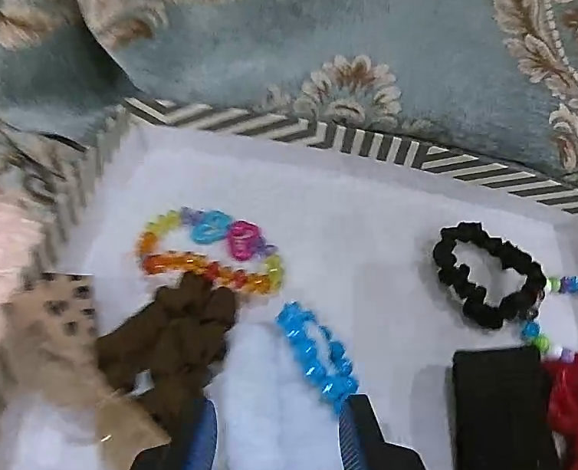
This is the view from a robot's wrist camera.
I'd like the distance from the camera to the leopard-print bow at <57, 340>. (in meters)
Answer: 0.164 meters.
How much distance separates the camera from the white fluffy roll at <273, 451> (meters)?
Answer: 0.151 meters.
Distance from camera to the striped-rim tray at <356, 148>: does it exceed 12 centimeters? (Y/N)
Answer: Y.
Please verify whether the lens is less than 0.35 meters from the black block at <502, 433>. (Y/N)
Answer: Y.
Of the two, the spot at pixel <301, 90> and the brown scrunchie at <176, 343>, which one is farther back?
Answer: The spot at pixel <301, 90>.
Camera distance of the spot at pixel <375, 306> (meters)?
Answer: 0.234 meters.
